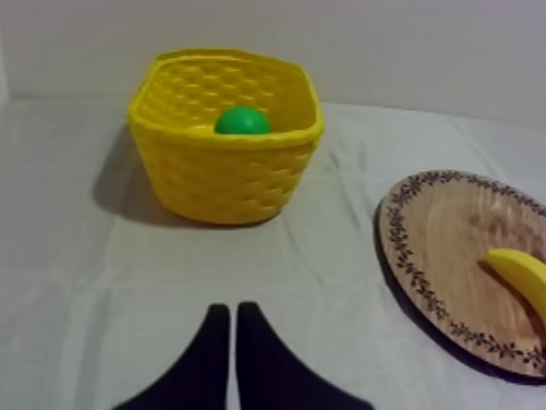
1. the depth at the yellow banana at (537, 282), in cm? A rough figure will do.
32 cm
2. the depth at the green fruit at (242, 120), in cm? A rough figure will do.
48 cm
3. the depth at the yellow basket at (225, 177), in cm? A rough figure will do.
38 cm
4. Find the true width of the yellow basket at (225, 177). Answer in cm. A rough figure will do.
17 cm
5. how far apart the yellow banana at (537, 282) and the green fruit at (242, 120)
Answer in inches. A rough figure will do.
14 in
